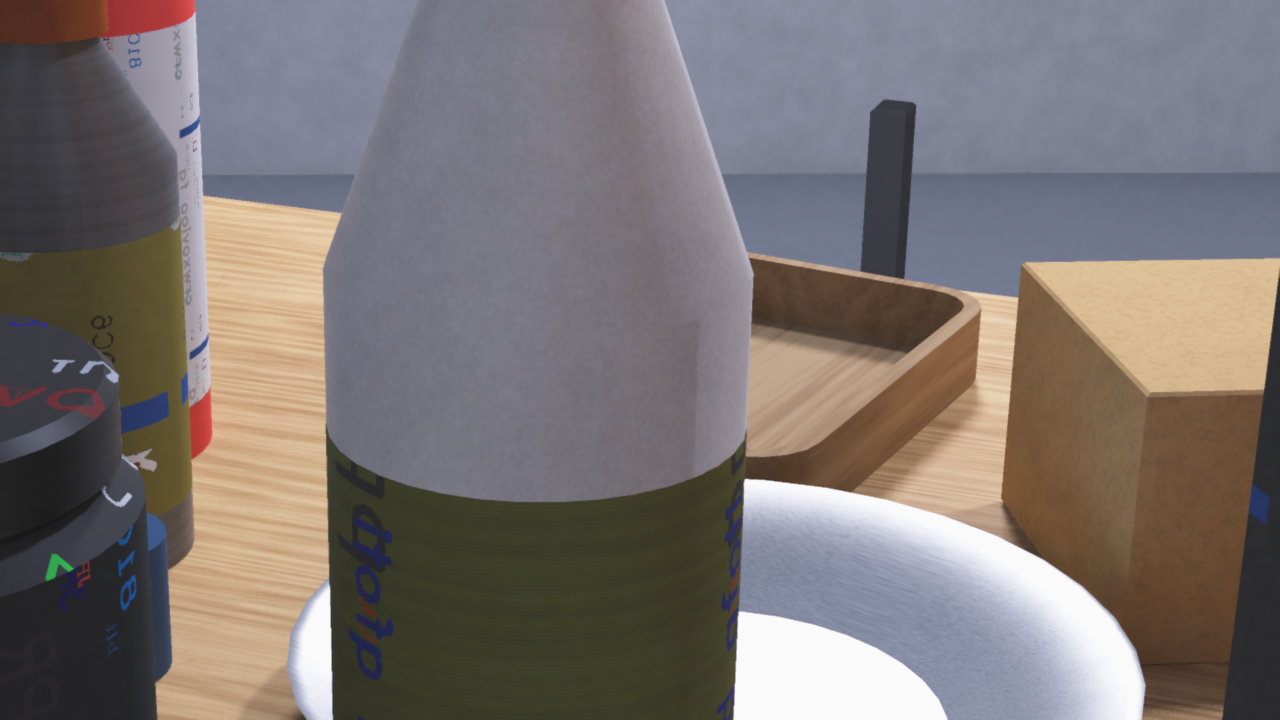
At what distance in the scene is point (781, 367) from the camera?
2.218 ft

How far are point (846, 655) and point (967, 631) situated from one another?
2.7 centimetres

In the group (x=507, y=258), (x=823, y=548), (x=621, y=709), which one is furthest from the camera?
(x=823, y=548)

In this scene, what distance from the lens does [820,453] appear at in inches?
22.46

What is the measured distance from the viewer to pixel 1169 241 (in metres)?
3.624

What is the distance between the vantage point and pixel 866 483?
23.71 inches

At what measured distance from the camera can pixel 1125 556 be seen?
1.640 ft

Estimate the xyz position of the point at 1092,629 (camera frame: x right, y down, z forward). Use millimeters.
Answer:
(96, 57, 480)

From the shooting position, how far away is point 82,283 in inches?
19.83

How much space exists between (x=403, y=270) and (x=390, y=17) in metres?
3.559

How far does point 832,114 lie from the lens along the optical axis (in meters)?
3.924

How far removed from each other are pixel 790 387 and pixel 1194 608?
18.2 cm

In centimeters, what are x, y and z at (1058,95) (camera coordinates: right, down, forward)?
(72.8, -46.0, 395.4)

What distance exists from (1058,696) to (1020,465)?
4.73 inches

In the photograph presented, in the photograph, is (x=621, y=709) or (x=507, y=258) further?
(x=621, y=709)

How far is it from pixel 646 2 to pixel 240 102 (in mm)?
3599

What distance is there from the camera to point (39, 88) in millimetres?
498

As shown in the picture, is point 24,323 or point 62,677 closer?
point 62,677

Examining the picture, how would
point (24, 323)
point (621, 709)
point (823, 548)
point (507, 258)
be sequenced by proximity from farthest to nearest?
point (823, 548), point (24, 323), point (621, 709), point (507, 258)

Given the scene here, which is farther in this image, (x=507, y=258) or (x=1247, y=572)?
(x=1247, y=572)

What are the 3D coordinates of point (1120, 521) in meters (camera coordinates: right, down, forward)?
(0.106, 0.036, 0.503)

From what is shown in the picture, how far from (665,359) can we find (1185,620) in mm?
245

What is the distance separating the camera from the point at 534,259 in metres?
0.290
